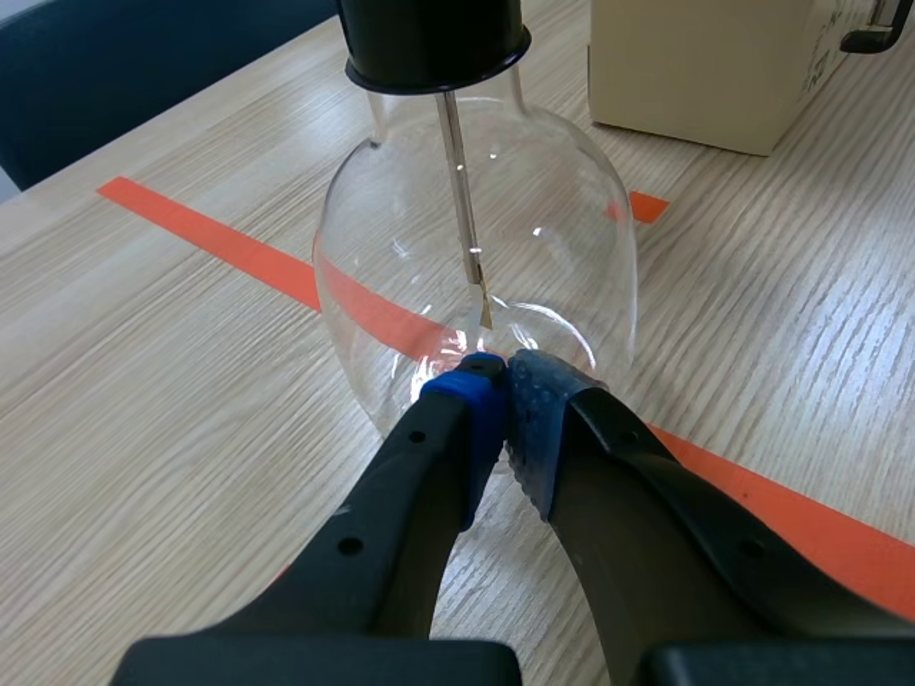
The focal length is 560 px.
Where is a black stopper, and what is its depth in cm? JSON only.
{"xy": [411, 46], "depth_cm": 10.6}
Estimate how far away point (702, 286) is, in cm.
21.8
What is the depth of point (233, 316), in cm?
25.6
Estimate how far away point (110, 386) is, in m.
0.240
